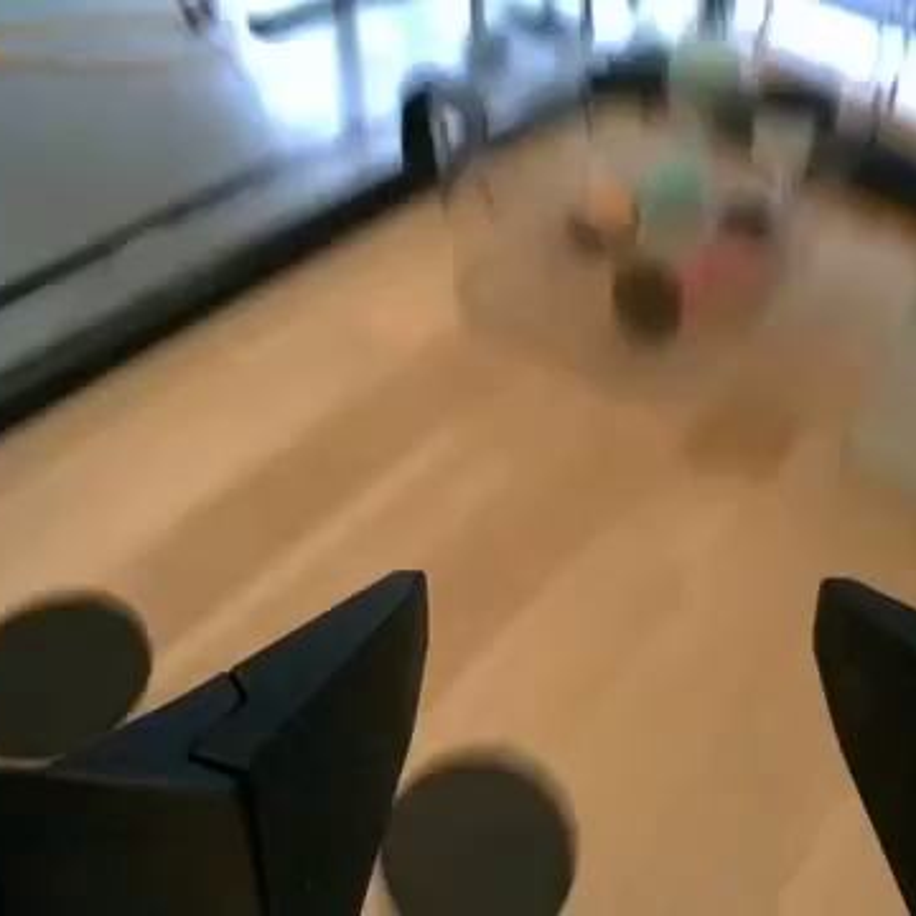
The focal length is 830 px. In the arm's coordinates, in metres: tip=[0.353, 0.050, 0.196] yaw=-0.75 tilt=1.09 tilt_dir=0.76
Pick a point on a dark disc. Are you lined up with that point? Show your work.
Dark disc: pixel (52, 678)
Going straight down, the gripper lands at: (531, 868)
Gap right in the picture ≈ -0.124 m
Gap up in the picture ≈ 0.040 m
Picture right, in the arm's axes = (cos(yaw), sin(yaw)) = (cos(-0.75), sin(-0.75)) = (0.732, -0.682)
Picture up, in the arm's axes = (-sin(yaw), cos(yaw)) = (0.682, 0.732)
Move = gap right · picture right + gap up · picture up = -0.124 · (0.732, -0.682) + 0.040 · (0.682, 0.732) = (-0.063, 0.114) m
New position = tip + move = (0.353, 0.050) + (-0.063, 0.114) = (0.290, 0.164) m
Length of the move = √((-0.063)² + 0.114²) = 0.130 m
Lined up (within 0.02 m)? 0.130 ≥ 0.02, so no
